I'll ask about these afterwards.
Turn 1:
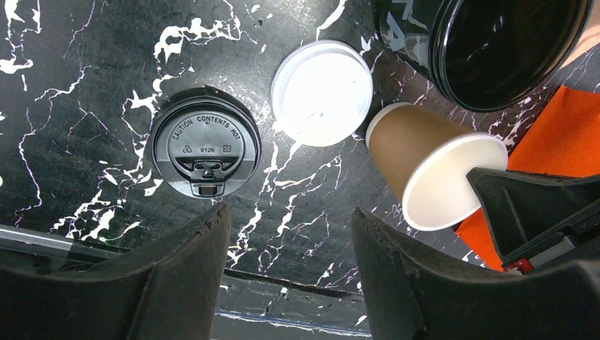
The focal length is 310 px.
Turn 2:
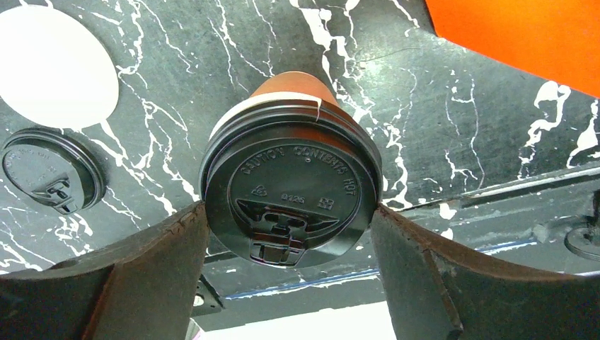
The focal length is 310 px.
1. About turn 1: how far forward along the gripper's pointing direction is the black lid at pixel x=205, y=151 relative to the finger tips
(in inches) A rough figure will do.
Estimated 4in.
